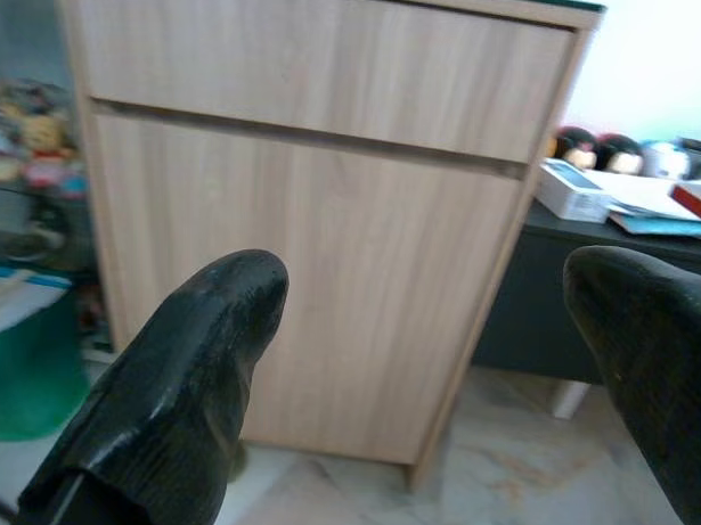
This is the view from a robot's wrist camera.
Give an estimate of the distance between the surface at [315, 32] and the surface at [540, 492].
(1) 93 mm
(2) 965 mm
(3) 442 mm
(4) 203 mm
2

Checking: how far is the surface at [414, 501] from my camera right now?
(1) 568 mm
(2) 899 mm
2

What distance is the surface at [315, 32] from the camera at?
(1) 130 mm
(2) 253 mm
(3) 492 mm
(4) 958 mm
3

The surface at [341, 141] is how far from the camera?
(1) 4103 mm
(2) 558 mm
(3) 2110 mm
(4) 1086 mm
2

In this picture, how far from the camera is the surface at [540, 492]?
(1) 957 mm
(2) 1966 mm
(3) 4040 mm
1

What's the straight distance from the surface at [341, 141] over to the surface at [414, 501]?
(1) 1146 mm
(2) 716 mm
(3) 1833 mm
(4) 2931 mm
2

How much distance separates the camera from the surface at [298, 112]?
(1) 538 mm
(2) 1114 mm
1

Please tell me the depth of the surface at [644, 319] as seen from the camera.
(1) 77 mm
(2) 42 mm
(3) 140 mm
1

